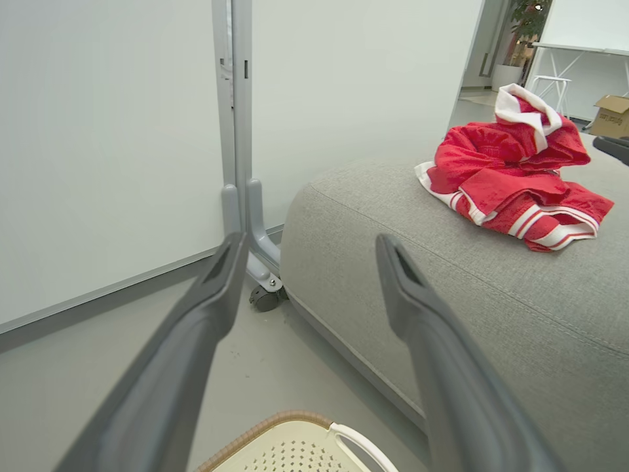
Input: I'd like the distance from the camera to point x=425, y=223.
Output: 43.9 cm
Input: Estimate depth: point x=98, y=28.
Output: 45.3 cm
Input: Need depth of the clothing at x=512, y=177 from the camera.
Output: 38.4 cm
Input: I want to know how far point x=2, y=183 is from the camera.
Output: 45.5 cm
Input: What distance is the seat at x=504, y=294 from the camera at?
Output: 35.4 cm
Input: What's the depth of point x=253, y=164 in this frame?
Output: 76.4 cm
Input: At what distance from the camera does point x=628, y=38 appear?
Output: 265.0 cm
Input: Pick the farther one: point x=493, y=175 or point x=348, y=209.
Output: point x=348, y=209
